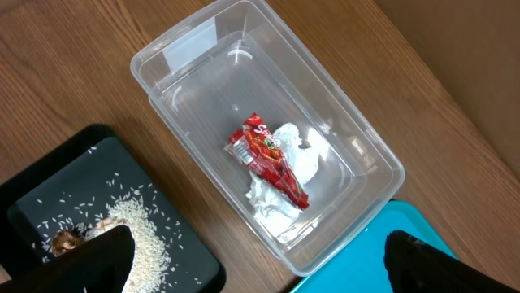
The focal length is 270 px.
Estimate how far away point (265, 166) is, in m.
0.34
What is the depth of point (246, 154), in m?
0.34
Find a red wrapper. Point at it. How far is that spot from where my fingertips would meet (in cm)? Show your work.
Where the fingertips would meet: at (258, 241), depth ≈ 9.5 cm
Red wrapper: at (253, 147), depth ≈ 33.7 cm
Forward = object depth - fingertip depth = 33.7 - 9.5 = 24.2 cm
Right of the fingertips ≈ -0.9 cm
Down from the fingertips ≈ -3.3 cm
Total distance = √(forward² + right² + down²) = √(24.2² + (-0.9)² + (-3.3)²) = 24.4 cm
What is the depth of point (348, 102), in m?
0.33
